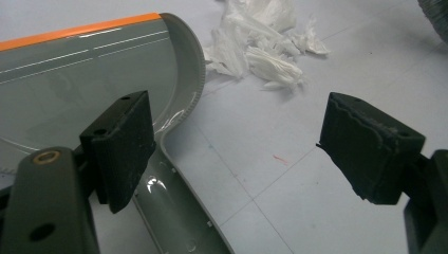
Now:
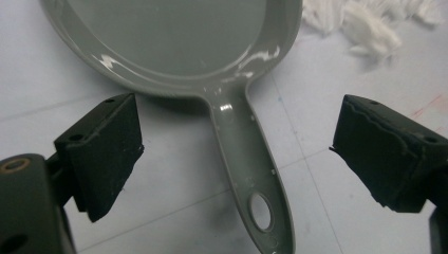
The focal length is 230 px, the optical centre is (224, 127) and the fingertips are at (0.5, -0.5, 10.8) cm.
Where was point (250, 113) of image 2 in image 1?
[171, 166]
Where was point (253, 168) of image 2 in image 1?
[190, 227]
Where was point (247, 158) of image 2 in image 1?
[181, 218]
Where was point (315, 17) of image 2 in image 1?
[224, 66]
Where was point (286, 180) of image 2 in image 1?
[238, 230]
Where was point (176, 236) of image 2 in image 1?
out of view
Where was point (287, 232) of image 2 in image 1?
out of view
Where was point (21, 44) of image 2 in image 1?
out of view
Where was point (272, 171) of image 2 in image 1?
[208, 224]
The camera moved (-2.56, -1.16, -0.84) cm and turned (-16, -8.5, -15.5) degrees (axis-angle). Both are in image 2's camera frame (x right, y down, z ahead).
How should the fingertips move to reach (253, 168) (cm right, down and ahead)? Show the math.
Same point in image 1: (190, 227)
Lens distortion: small
With the camera's turn undone = (190, 227) rotated by (16, 8.5, 15.5) degrees = (210, 150)
Parallax in x = 210 - 253 = -43 px
Pixels from centre = 210 - 224 = -14 px
Depth = (focal length * move right - pixels from centre * move ahead) / parallax = (230 * (-2.56) - (-14) * (-0.84)) / (-43) = (-588.8 - 11.76) / (-43) = -600.56 / (-43) = 14.0 cm
Right of the camera = (x - centre x) * depth / focal length = (253 - 224) * 14.0 / 230 = 1.8 cm
Down from the camera = (y - centre y) * depth / focal length = (168 - 127) * 14.0 / 230 = 2.5 cm
Offset = (right, down, depth) - fingertips = (1.8, 2.5, 14.0) - (0.5, -0.5, 10.8) = (1.3, 3.0, 3.2) cm
Is that point where the fingertips would close? no
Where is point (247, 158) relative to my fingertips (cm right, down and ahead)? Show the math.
Same point in image 1: (181, 218)
Lens distortion: small
With the camera's turn undone = (181, 218) rotated by (16, 8.5, 15.5) degrees = (204, 140)
Parallax in x = 204 - 247 = -43 px
Pixels from centre = 204 - 224 = -20 px
Depth = (focal length * move right - pixels from centre * move ahead) / parallax = (230 * (-2.56) - (-20) * (-0.84)) / (-43) = (-588.8 - 16.8) / (-43) = -605.6 / (-43) = 14.1 cm
Right of the camera = (x - centre x) * depth / focal length = (247 - 224) * 14.1 / 230 = 1.4 cm
Down from the camera = (y - centre y) * depth / focal length = (158 - 127) * 14.1 / 230 = 1.9 cm
Offset = (right, down, depth) - fingertips = (1.4, 1.9, 14.1) - (0.5, -0.5, 10.8) = (0.9, 2.4, 3.3) cm
Is that point where the fingertips would close? no
